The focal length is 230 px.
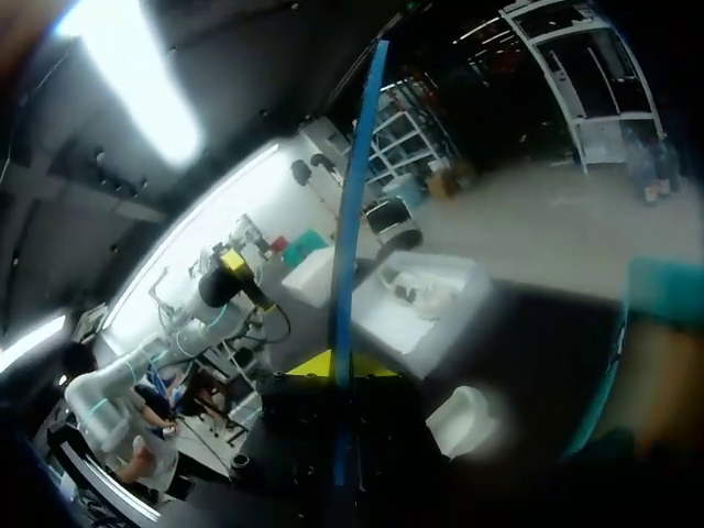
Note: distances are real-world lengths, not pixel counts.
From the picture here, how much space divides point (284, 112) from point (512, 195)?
460.6 cm

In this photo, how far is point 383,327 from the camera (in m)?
0.686

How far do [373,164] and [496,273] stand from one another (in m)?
3.721

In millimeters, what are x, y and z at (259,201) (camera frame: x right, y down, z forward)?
(-1664, -1229, 4173)

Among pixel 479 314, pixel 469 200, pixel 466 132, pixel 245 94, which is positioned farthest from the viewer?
pixel 466 132

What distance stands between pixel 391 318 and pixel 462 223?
201.4 centimetres

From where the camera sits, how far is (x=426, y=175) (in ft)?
11.758

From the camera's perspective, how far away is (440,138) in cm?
274.2

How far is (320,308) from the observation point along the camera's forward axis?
3.538ft

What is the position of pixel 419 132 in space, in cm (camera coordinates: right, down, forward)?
(103.2, -183.2, 271.1)

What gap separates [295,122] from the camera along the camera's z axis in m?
4.298

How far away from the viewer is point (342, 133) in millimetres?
4678

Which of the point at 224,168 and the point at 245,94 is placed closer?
the point at 245,94

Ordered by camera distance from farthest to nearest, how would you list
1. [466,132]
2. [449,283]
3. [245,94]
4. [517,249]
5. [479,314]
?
[466,132] > [245,94] > [517,249] > [449,283] > [479,314]

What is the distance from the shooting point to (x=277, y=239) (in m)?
4.122

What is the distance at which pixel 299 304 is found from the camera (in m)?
1.300

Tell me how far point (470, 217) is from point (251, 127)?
175.51 inches

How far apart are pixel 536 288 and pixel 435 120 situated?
10.282 ft

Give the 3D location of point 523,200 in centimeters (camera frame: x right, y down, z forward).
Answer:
(178.9, -64.8, 176.0)

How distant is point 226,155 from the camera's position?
12.781 feet

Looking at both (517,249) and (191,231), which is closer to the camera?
(517,249)

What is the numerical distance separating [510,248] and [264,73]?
391.5 cm
